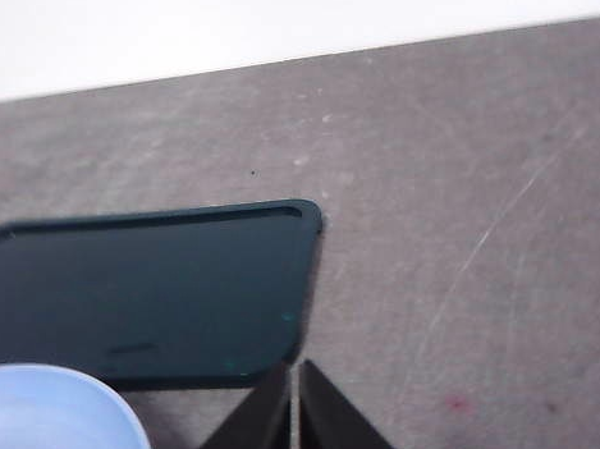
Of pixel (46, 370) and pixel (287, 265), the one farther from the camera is pixel (287, 265).
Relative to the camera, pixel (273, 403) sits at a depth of 0.100 m.
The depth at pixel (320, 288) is 0.335 m.
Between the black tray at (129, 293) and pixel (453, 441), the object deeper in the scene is the black tray at (129, 293).
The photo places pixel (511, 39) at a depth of 0.649 m.
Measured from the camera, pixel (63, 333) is 0.333 m away.
